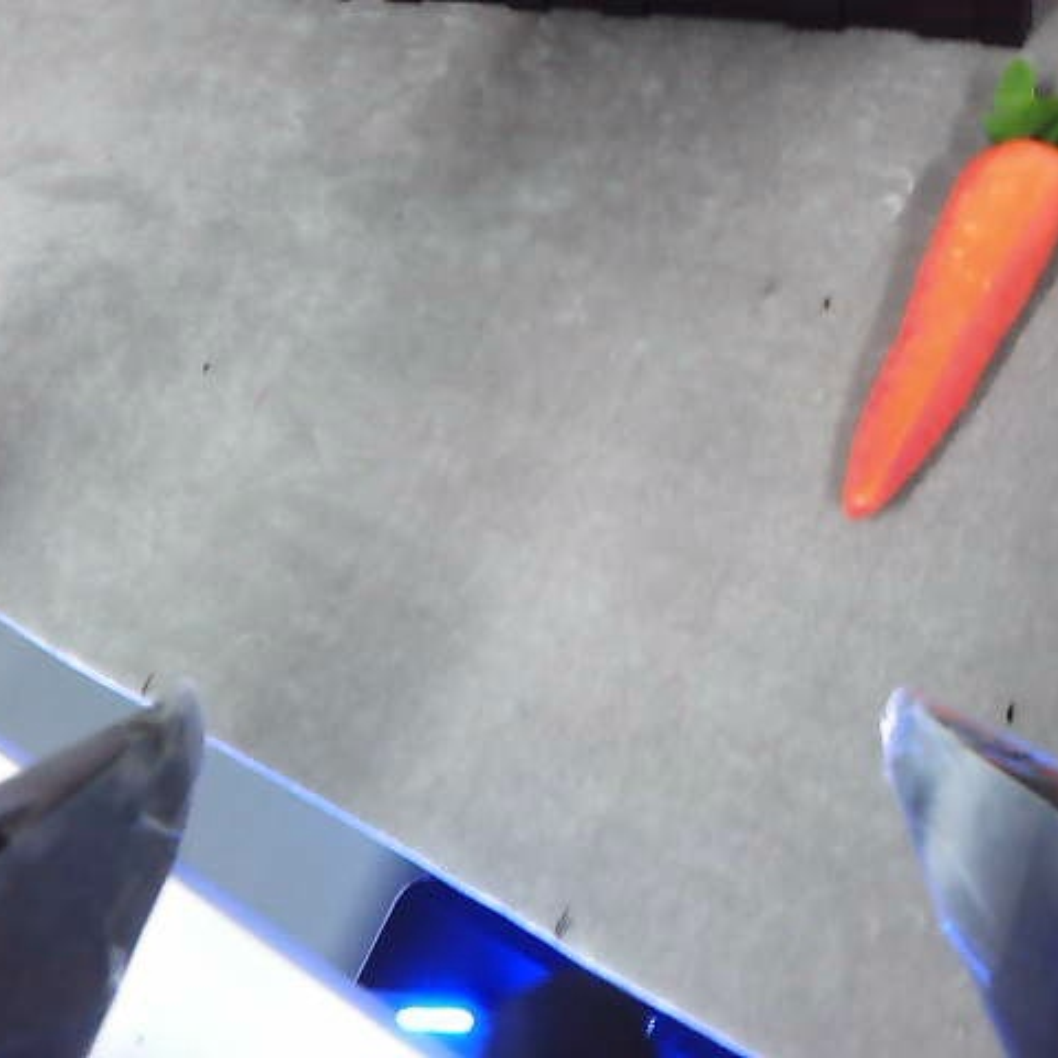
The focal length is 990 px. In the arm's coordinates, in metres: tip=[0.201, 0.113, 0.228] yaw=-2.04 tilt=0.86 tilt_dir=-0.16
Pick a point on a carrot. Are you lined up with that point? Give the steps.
Carrot: pixel (1012, 199)
Spot straight below the gripper: (766, 880)
Error right in the image ≈ 0.103 m
Error up in the image ≈ 0.206 m
Image right, in the arm's axes = (cos(yaw), sin(yaw)) = (cos(-2.04), sin(-2.04)) = (-0.452, -0.892)
Image up, in the arm's axes = (-sin(yaw), cos(yaw)) = (0.892, -0.452)
Move = error right × image right + error up × image up = 0.103 × (-0.452, -0.892) + 0.206 × (0.892, -0.452) = (0.137, -0.185) m
New position = tip + move = (0.201, 0.113) + (0.137, -0.185) = (0.338, -0.072) m
Length of the move = √(0.137² + (-0.185)²) = 0.230 m
Lined up (within 0.02 m)? 0.230 ≥ 0.02, so no
